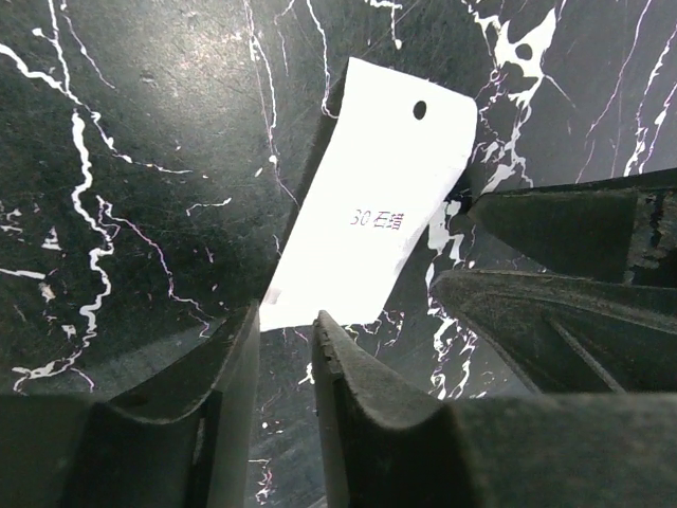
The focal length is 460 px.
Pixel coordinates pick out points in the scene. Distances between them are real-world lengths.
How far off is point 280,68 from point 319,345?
0.238 feet

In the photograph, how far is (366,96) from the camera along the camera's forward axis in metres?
0.134

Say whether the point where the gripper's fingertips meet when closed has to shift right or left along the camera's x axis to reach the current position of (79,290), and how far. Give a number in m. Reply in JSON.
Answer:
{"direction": "left", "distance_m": 0.051}

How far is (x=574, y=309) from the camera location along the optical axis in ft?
0.430

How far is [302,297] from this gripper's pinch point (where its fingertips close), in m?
0.020

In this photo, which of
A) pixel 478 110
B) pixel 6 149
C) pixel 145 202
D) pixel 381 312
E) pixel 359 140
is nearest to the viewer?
pixel 6 149

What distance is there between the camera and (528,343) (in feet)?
0.484

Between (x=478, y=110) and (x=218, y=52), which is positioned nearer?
(x=218, y=52)

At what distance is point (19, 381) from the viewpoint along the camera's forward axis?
0.394 feet

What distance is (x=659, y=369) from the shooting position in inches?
4.98

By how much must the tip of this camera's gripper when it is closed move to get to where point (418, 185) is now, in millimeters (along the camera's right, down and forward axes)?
(46, -44, 20)

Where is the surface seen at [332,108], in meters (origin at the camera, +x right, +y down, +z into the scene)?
(-0.002, -0.041, 0.130)

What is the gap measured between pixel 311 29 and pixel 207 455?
0.326 ft

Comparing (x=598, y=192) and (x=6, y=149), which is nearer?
(x=6, y=149)

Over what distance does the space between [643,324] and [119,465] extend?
0.412ft

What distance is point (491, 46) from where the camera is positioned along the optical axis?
0.152m

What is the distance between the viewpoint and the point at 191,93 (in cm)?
10.5

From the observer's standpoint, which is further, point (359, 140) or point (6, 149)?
point (359, 140)

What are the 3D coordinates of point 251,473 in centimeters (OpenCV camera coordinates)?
(-4.3, 10.8, 22.0)

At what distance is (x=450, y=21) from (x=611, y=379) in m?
0.111

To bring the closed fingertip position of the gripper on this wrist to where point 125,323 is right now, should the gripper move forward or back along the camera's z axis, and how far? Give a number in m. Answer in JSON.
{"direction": "back", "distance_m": 0.018}

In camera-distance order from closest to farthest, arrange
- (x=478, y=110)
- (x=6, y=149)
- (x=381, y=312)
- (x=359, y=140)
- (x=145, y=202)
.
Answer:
(x=6, y=149) → (x=145, y=202) → (x=359, y=140) → (x=478, y=110) → (x=381, y=312)

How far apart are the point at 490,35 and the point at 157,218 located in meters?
0.117

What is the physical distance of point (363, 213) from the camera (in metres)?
0.161

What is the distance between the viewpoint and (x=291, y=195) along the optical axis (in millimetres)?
139

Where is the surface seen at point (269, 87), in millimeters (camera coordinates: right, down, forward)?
(-18, -43, 116)

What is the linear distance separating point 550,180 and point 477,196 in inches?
1.91
